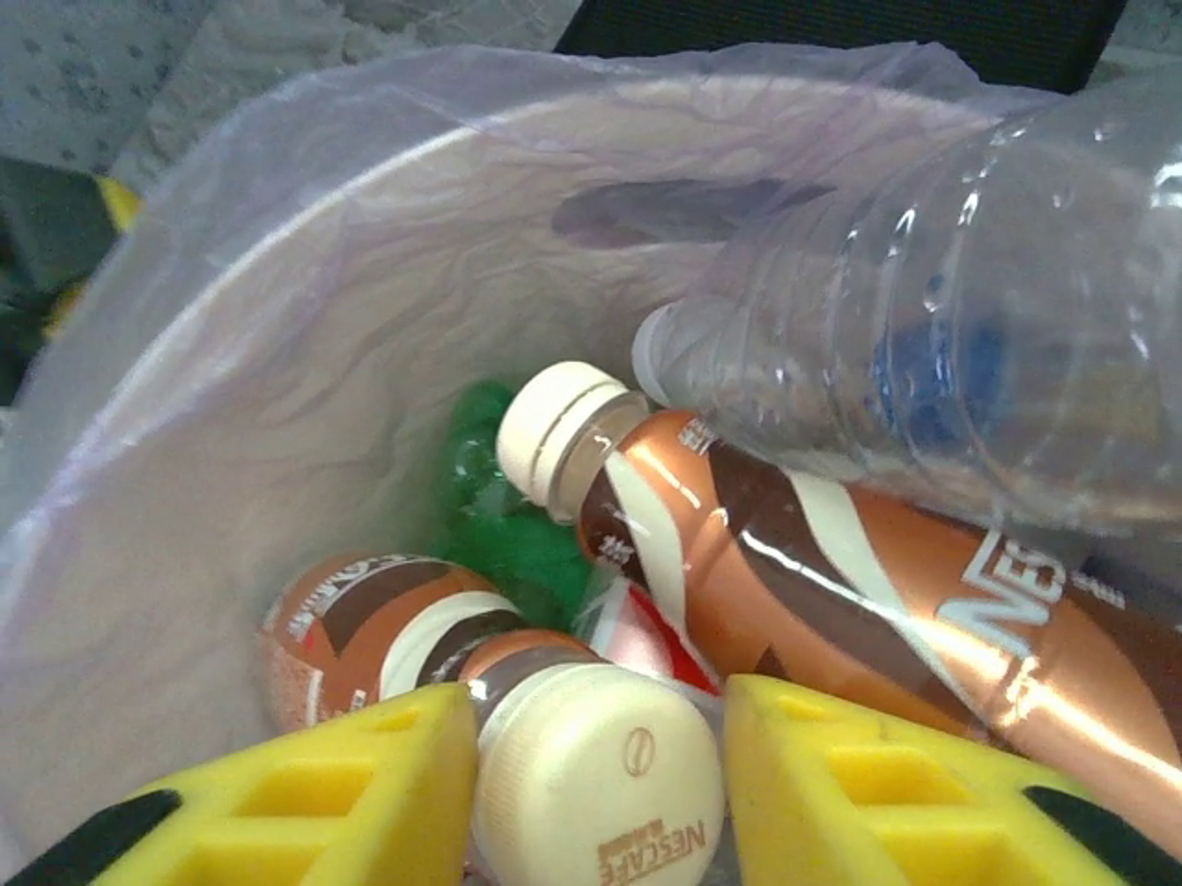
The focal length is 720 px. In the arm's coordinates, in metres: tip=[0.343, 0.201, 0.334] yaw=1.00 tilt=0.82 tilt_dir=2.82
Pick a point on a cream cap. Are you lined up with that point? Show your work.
Cream cap: at (610, 796)
Going straight down, the gripper lands at: (601, 716)
Offset right in the picture ≈ 0.003 m
Offset up in the picture ≈ -0.009 m
Picture right, in the arm's axes = (cos(yaw), sin(yaw)) = (cos(1.00), sin(1.00)) = (0.540, 0.841)
Picture up, in the arm's axes = (-sin(yaw), cos(yaw)) = (-0.841, 0.540)
Move = offset right × picture right + offset up × picture up = 0.003 × (0.540, 0.841) + (-0.009) × (-0.841, 0.540) = (0.009, -0.002) m
Goal = tip + move = (0.343, 0.201) + (0.009, -0.002) = (0.352, 0.199) m
Distance to move = √(0.009² + (-0.002)²) = 0.009 m
Lined up (within 0.02 m)? 0.009 < 0.02, so yes
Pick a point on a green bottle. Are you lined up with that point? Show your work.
Green bottle: at (484, 501)
Going straight down, the gripper lands at: (601, 716)
Offset right in the picture ≈ -0.058 m
Offset up in the picture ≈ 0.057 m
Picture right, in the arm's axes = (cos(yaw), sin(yaw)) = (cos(1.00), sin(1.00)) = (0.540, 0.841)
Picture up, in the arm's axes = (-sin(yaw), cos(yaw)) = (-0.841, 0.540)
Move = offset right × picture right + offset up × picture up = -0.058 × (0.540, 0.841) + 0.057 × (-0.841, 0.540) = (-0.079, -0.018) m
Goal = tip + move = (0.343, 0.201) + (-0.079, -0.018) = (0.264, 0.183) m
Distance to move = √((-0.079)² + (-0.018)²) = 0.081 m
Lined up (within 0.02 m)? 0.081 ≥ 0.02, so no
